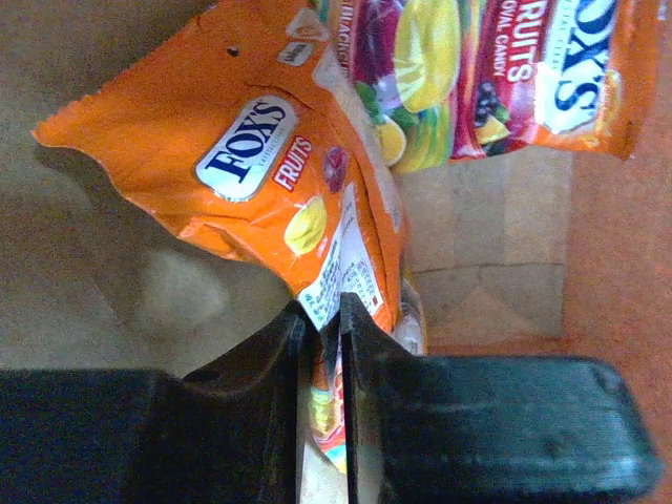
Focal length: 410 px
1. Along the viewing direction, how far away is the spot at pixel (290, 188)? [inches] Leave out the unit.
3.8
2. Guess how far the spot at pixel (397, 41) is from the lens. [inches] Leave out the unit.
7.1
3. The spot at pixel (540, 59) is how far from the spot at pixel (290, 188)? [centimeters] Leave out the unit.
16.1
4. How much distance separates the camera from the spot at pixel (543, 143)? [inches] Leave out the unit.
8.7
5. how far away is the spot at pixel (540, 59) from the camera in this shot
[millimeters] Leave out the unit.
193
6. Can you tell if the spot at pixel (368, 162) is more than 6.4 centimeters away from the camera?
yes
